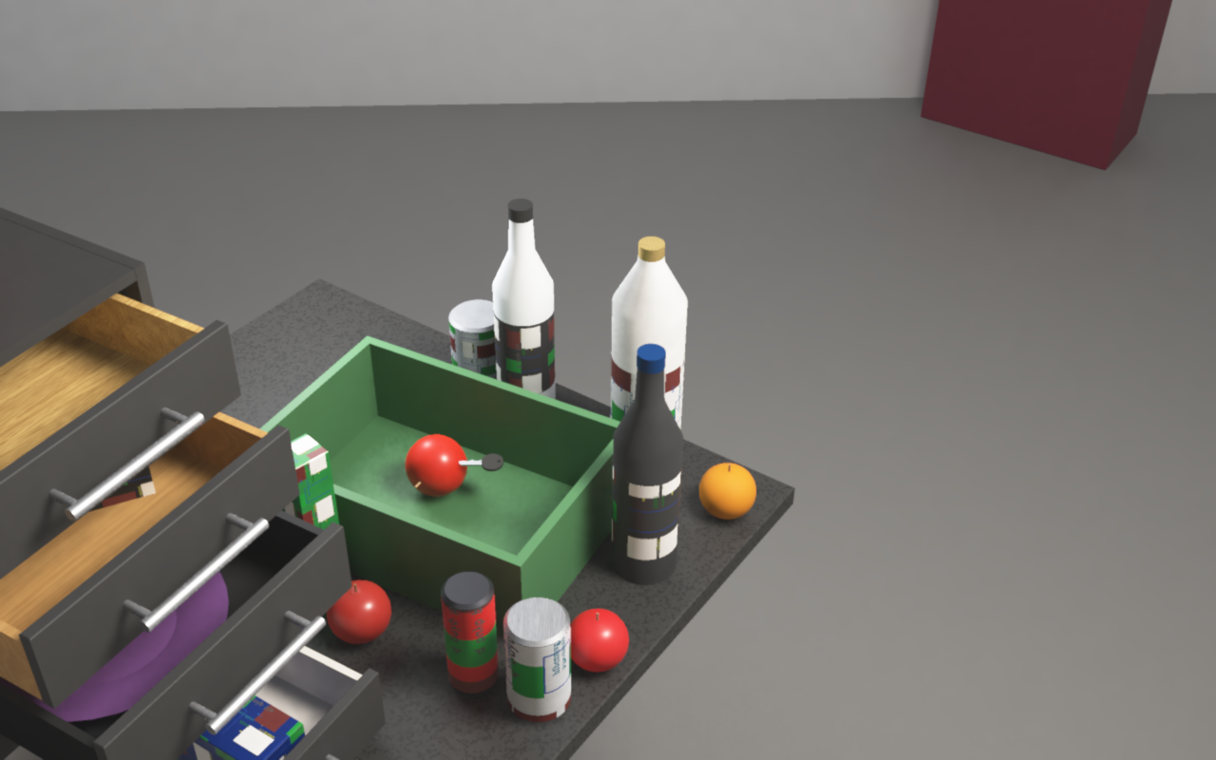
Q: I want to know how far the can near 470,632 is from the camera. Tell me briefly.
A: Around 1.38m.
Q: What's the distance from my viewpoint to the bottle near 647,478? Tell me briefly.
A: That's 1.47m.
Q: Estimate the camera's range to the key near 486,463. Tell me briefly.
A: Estimated at 1.64m.
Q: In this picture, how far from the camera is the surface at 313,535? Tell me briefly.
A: About 1.26m from the camera.
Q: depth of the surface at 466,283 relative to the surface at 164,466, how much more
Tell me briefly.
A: I'd say 2.31m.
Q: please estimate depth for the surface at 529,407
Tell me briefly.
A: That's 1.66m.
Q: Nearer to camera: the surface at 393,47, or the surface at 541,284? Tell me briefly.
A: It's the surface at 541,284.
